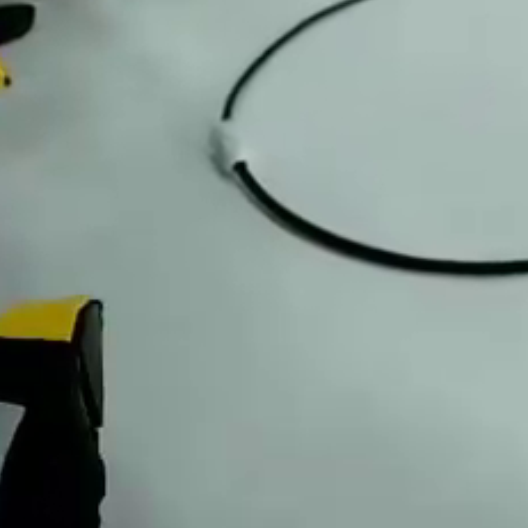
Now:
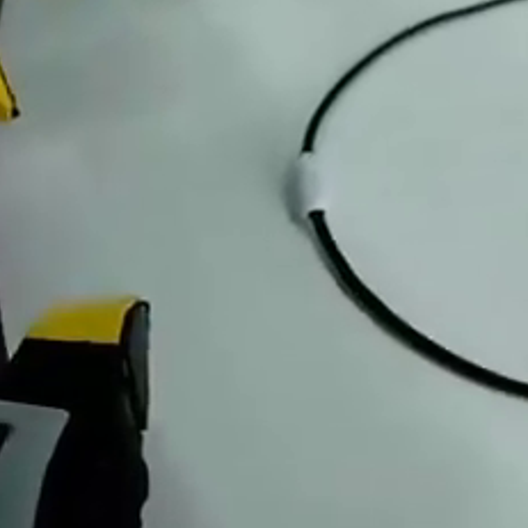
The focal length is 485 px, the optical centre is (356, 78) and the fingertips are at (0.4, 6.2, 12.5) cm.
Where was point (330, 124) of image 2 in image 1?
[245, 97]
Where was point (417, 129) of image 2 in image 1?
[320, 90]
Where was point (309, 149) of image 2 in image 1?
[228, 118]
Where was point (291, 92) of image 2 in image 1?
[209, 84]
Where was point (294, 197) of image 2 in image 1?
[220, 159]
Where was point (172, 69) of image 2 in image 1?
[105, 90]
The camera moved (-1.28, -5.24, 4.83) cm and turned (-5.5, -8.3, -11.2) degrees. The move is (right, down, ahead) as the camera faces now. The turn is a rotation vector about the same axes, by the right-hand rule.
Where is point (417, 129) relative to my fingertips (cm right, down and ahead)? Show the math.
Match in image 1: (320, 90)
Lens distortion: small
Without the rotation = (320, 90) rotated by (5.5, 8.3, 11.2) degrees = (393, 43)
Shift in y = 43 − 129 = -86 px
Pixels from centre = 43 − 78 = -35 px
Depth = (focal length × move down − pixels from centre × move ahead) ÷ shift = (485 × (-5.24) − (-35) × 4.83) ÷ (-86) = (-2541.4 − (-169.05)) ÷ (-86) = -2372.35 ÷ (-86) = 27.6 cm
Right of the camera = (x − centre x) × depth ÷ focal length = (417 − 356) × 27.6 ÷ 485 = 3.5 cm
Down from the camera = (y − centre y) × depth ÷ focal length = (129 − 78) × 27.6 ÷ 485 = 2.9 cm
Offset = (right, down, depth) − fingertips = (3.5, 2.9, 27.6) − (0.4, 6.2, 12.5) = (3.1, -3.3, 15.1) cm
Is that point where the fingertips would close? no
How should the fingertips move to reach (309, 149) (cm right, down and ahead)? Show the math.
Match in image 1: (228, 118)
Lens distortion: small
Without the rotation = (228, 118) rotated by (5.5, 8.3, 11.2) degrees = (300, 53)
Shift in y = 53 − 149 = -96 px
Pixels from centre = 53 − 78 = -25 px
Depth = (focal length × move down − pixels from centre × move ahead) ÷ shift = (485 × (-5.24) − (-25) × 4.83) ÷ (-96) = (-2541.4 − (-120.75)) ÷ (-96) = -2420.65 ÷ (-96) = 25.2 cm
Right of the camera = (x − centre x) × depth ÷ focal length = (309 − 356) × 25.2 ÷ 485 = -2.4 cm
Down from the camera = (y − centre y) × depth ÷ focal length = (149 − 78) × 25.2 ÷ 485 = 3.7 cm
Offset = (right, down, depth) − fingertips = (-2.4, 3.7, 25.2) − (0.4, 6.2, 12.5) = (-2.8, -2.5, 12.7) cm
Is that point where the fingertips would close? no
